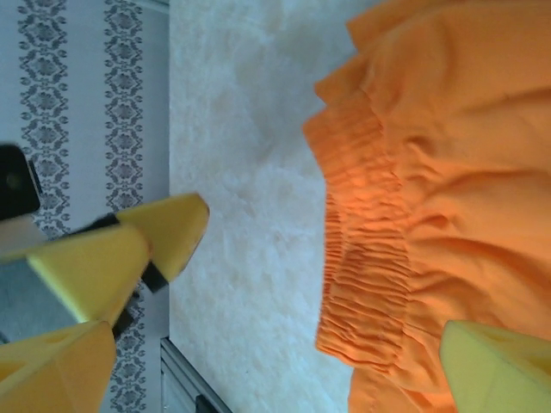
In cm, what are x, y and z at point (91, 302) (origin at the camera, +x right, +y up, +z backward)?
(-6.8, -3.4, -12.5)

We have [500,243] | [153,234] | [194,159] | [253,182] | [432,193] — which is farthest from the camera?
[194,159]

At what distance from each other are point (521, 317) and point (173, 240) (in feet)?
0.615

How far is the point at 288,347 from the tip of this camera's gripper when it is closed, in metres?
0.290

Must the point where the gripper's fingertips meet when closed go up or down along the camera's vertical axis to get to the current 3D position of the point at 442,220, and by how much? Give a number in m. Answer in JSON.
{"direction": "up", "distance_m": 0.030}

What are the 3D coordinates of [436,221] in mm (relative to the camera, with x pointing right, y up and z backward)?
(82, -6, -172)

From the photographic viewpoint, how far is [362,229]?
200mm

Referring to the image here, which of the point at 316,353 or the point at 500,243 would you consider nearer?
the point at 500,243

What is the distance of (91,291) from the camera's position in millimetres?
126

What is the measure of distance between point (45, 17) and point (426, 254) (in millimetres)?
737

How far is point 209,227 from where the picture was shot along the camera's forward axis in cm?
51.8

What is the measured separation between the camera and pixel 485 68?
0.150 meters

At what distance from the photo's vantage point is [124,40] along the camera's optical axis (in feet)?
2.193

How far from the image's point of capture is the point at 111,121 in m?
0.663

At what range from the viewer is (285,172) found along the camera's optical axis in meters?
0.359

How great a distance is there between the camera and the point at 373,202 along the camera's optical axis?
0.192 metres

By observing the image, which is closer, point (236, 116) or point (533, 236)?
point (533, 236)

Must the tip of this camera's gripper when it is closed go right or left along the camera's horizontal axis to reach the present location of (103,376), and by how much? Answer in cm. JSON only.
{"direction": "left", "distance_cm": 4.6}

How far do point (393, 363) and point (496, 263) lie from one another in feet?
0.236

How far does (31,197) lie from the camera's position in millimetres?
195

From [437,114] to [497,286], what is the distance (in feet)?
0.283

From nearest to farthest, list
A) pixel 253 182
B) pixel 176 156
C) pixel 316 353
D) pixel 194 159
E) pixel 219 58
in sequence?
1. pixel 316 353
2. pixel 253 182
3. pixel 219 58
4. pixel 194 159
5. pixel 176 156

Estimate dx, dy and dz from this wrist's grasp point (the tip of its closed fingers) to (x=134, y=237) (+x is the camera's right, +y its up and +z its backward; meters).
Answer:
(-0.058, 0.024, -0.044)

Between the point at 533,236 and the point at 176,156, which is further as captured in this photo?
the point at 176,156

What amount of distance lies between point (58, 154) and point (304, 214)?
0.522 m

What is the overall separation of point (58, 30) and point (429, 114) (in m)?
0.698

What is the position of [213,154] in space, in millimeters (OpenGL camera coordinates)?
(-92, 82, -500)
